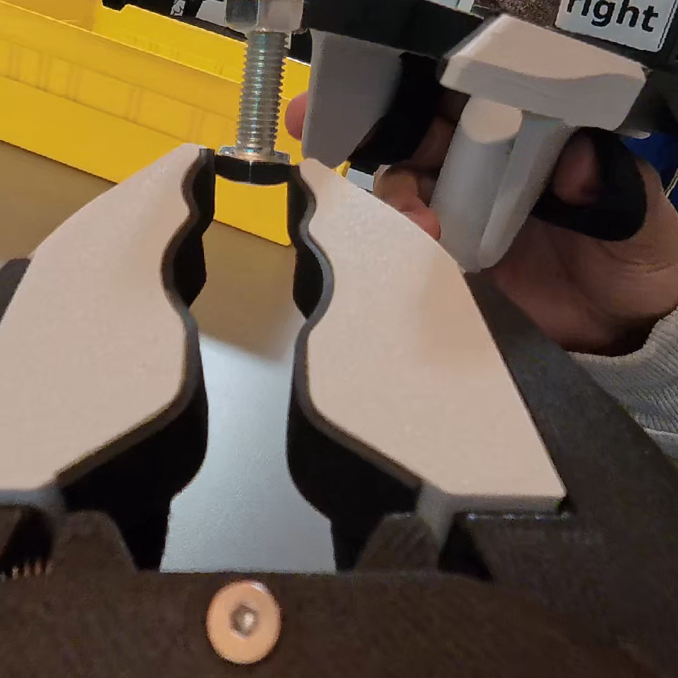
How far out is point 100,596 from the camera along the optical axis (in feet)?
0.18

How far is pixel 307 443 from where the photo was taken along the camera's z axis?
0.251ft

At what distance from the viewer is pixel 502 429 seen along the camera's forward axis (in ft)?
0.25

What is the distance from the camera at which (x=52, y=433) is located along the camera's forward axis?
0.07 metres

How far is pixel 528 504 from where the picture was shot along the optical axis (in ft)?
0.23

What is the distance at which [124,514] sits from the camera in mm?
74

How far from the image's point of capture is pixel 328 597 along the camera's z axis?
2.28 inches

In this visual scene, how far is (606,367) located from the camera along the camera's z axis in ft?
0.87

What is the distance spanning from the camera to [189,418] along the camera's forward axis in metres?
0.08
